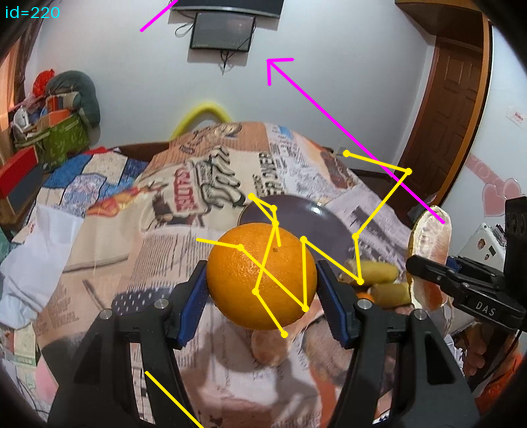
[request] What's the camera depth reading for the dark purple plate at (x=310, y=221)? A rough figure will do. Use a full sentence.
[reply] From where the picture was taken, the dark purple plate at (x=310, y=221) is about 36 centimeters away.
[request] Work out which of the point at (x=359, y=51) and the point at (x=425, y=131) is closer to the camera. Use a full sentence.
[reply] In the comparison between the point at (x=359, y=51) and the point at (x=425, y=131), the closer to the camera is the point at (x=359, y=51).
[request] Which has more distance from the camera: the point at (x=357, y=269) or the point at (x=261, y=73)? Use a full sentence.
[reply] Comparing how far the point at (x=261, y=73) and the point at (x=357, y=269) are from the camera, the farther is the point at (x=261, y=73).
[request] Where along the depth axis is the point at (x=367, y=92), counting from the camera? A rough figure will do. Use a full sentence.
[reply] The point at (x=367, y=92) appears at a camera distance of 144 centimeters.
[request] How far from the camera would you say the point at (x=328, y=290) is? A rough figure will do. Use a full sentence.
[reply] Looking through the camera, the point at (x=328, y=290) is about 9 centimeters away.
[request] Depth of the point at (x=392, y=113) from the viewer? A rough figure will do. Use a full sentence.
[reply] Seen from the camera, the point at (x=392, y=113) lies at a depth of 163 centimeters.
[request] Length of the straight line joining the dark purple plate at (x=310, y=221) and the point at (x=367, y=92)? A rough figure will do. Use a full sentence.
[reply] The vector from the dark purple plate at (x=310, y=221) to the point at (x=367, y=92) has a length of 177 centimeters.
